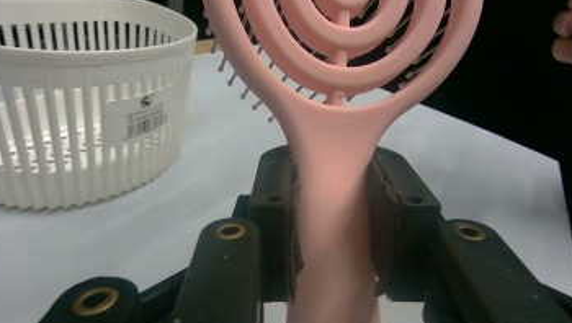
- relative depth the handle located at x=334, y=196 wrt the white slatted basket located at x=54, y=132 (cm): -9.5
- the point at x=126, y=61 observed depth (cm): 18.8
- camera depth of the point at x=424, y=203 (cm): 7.1
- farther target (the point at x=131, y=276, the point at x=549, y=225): point at x=549, y=225
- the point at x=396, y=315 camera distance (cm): 20.6
